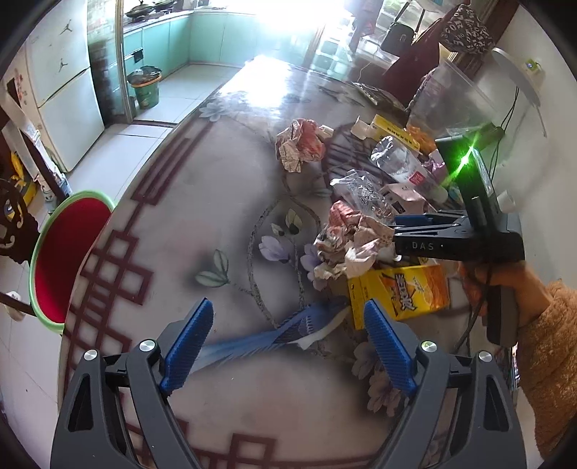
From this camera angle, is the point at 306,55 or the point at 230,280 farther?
the point at 306,55

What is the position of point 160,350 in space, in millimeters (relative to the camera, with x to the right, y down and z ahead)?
(-51, 42, 69)

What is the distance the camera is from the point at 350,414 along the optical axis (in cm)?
17.5

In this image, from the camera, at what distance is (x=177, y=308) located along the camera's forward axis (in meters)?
0.184

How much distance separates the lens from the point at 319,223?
26.7 centimetres

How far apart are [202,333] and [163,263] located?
13.4 cm

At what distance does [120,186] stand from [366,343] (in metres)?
1.405

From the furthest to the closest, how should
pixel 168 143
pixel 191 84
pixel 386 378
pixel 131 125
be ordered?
pixel 191 84
pixel 131 125
pixel 168 143
pixel 386 378

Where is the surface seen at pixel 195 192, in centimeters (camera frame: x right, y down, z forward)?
(-11.1, -6.0, 24.3)

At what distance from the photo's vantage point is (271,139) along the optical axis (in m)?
0.318

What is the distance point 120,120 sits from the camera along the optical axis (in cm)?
118.8

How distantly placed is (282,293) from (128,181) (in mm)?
1305

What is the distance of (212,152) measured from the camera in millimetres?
276

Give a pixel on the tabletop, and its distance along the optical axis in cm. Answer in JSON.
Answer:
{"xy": [202, 224], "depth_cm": 22.8}

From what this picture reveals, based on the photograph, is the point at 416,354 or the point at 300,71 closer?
the point at 416,354

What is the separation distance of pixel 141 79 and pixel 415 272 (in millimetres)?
2057

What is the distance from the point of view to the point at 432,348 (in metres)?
0.067

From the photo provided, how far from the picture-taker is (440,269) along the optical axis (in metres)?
0.239
